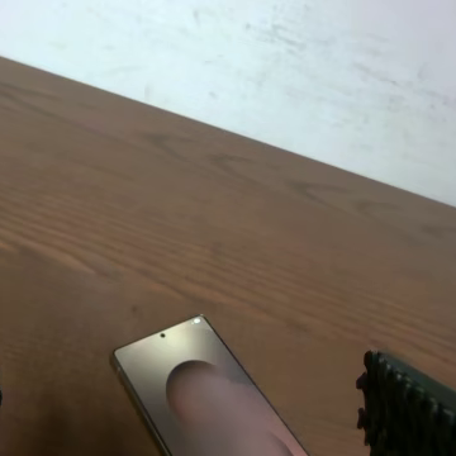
relative position of the phone at (208, 413) wrt fingertips in gripper coords

Right by 0.5 inches, down by 5.4 inches, forward by 4.0 inches.

